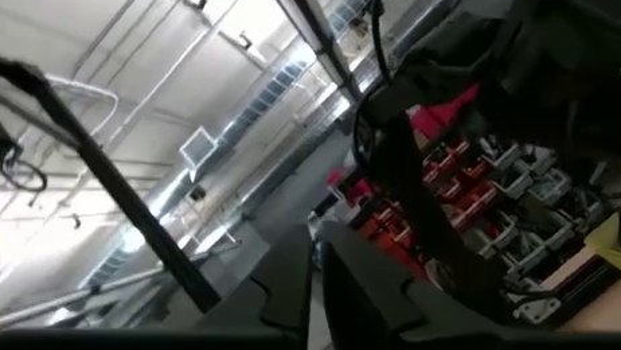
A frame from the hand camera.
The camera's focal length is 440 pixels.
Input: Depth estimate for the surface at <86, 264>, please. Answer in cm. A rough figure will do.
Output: 426
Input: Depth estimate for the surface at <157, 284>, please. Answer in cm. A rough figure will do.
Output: 540
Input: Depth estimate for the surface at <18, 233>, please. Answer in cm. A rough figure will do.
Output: 317
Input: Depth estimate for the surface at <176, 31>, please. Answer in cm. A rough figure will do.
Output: 322
